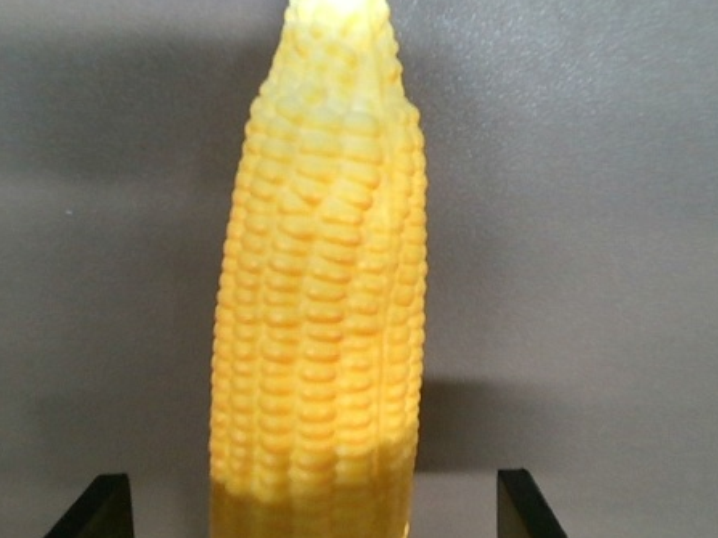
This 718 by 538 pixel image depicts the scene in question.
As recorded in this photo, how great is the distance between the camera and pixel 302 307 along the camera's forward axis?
11.5 cm

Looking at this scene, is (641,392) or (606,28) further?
(641,392)

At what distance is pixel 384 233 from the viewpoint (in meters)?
0.114

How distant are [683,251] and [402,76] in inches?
3.25

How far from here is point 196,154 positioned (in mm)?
147

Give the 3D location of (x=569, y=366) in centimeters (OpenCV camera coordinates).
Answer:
(5.5, 2.6, 16.4)

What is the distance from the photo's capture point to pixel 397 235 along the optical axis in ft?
0.382

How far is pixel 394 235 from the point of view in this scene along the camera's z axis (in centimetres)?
11.6

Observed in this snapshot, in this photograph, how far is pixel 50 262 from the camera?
0.155 m

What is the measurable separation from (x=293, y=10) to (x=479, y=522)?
14.4cm

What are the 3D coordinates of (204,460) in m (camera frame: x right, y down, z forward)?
(-0.043, 0.053, 0.172)

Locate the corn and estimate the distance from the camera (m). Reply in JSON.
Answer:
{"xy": [317, 349], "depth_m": 0.116}

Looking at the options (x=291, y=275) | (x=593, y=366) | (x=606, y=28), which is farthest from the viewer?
(x=593, y=366)

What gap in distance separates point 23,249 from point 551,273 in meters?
0.132

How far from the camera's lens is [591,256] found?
0.155 meters

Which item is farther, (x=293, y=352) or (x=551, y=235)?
(x=551, y=235)

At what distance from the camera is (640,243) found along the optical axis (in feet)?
0.504
